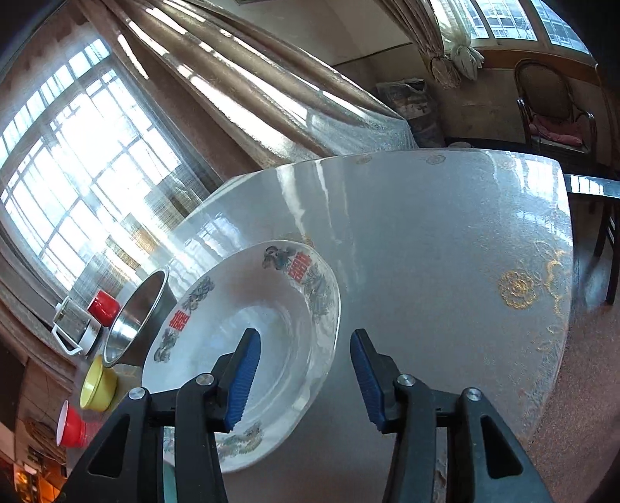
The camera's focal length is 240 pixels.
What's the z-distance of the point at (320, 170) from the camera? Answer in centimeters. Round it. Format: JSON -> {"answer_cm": 39}
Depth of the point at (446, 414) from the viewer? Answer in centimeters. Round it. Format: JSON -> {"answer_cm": 6}
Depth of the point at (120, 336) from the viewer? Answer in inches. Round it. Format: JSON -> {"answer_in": 11}
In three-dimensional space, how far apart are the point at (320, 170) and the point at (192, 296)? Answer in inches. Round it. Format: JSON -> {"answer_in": 12}
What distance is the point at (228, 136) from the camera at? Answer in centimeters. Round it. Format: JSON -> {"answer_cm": 88}
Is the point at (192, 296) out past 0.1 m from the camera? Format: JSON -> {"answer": true}
